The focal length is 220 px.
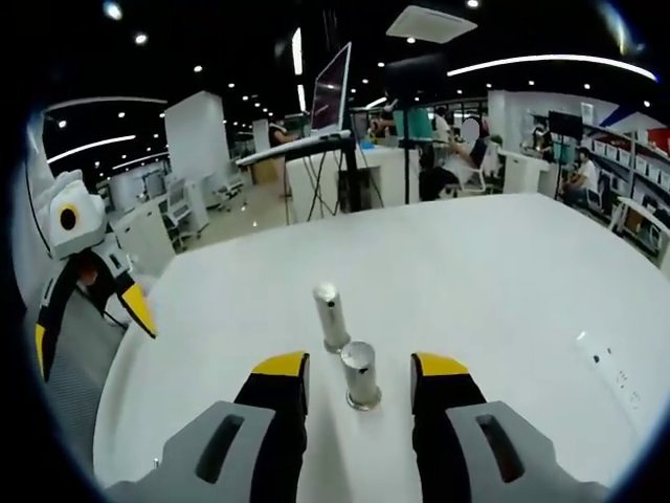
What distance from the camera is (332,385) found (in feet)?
0.510

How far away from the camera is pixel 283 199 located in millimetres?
3564

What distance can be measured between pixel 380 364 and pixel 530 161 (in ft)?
11.696

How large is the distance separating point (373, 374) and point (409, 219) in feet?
1.170

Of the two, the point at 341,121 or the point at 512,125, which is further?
the point at 512,125

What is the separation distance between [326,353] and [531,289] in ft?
0.848

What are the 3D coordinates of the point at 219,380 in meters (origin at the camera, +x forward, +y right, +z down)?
(0.154, -0.123, 0.117)

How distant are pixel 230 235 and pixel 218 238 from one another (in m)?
0.193

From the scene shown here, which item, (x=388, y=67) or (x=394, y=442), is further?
(x=388, y=67)

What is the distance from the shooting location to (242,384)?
155 mm

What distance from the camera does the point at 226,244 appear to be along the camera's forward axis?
0.413m

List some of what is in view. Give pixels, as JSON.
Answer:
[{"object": "power strip", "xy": [612, 373]}]

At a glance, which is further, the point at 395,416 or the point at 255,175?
the point at 255,175

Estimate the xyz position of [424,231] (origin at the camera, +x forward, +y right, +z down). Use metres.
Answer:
(0.377, 0.130, -0.043)

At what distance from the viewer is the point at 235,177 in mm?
3938

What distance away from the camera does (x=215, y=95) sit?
3.067 m

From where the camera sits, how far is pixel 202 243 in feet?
7.861

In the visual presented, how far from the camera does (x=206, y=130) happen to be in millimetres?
2996
